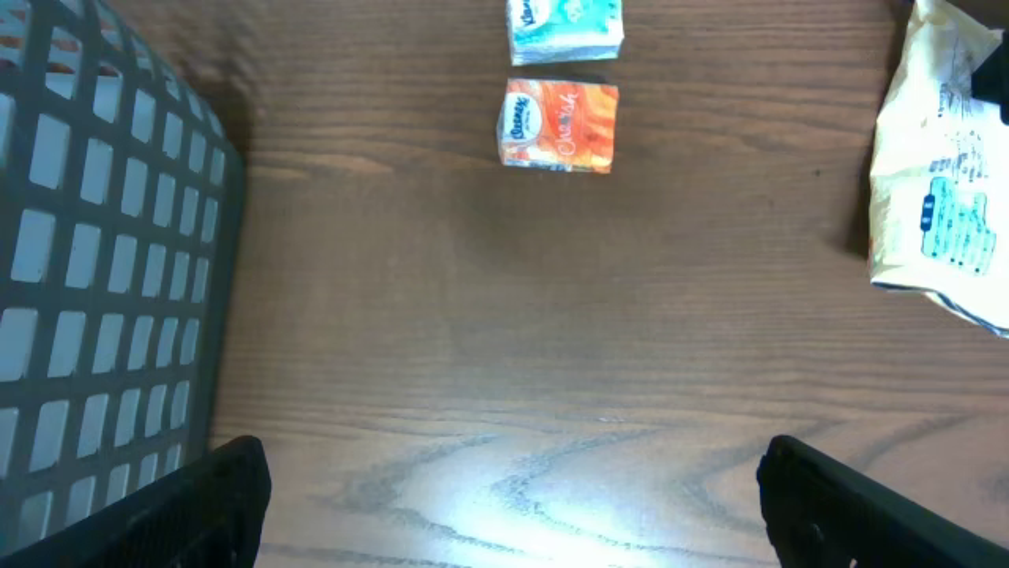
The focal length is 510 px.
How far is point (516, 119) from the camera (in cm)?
32.8
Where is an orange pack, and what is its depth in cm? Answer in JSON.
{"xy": [558, 112], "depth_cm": 32.8}
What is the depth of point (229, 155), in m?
0.325
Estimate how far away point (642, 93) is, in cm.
35.5
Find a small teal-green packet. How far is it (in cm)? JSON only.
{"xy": [562, 30], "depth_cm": 33.3}
